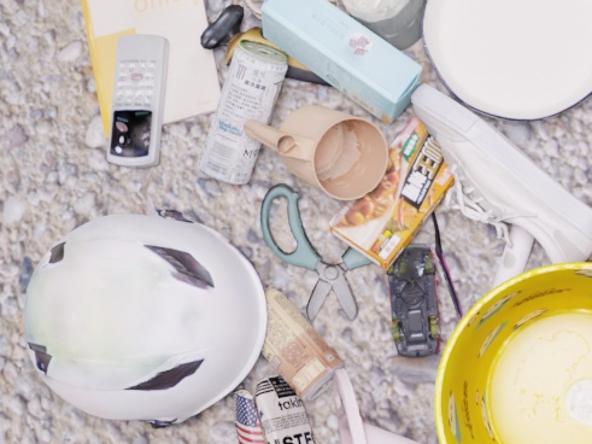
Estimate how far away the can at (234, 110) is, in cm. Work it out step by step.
Opposite edges: (266, 43), (219, 180)
Actual size across the line of sight ≈ 15.4 cm
Apparent size = √((266 − 219)² + (180 − 43)²) = 145 px
Focal length ≈ 1110 px
Depth = focal length × actual size ÷ apparent size = 1110 × 15.4 ÷ 145 = 117.9 cm
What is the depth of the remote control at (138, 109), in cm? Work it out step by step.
Opposite edges: (144, 34), (131, 166)
Actual size across the line of sight ≈ 14.8 cm
Apparent size = √((144 − 131)² + (166 − 34)²) = 133 px
Depth = focal length × actual size ÷ apparent size = 1110 × 14.8 ÷ 133 = 123.5 cm
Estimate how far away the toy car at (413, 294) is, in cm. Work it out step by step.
Opposite edges: (411, 246), (417, 357)
Actual size across the line of sight ≈ 11.5 cm
Apparent size = √((417 − 411)² + (357 − 246)²) = 111 px
Depth = focal length × actual size ÷ apparent size = 1110 × 11.5 ÷ 111 = 115.0 cm
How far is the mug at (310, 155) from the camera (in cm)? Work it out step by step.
Opposite edges: (249, 121), (372, 190)
Actual size across the line of sight ≈ 14.4 cm
Apparent size = √((372 − 249)² + (190 − 121)²) = 141 px
Depth = focal length × actual size ÷ apparent size = 1110 × 14.4 ÷ 141 = 113.4 cm
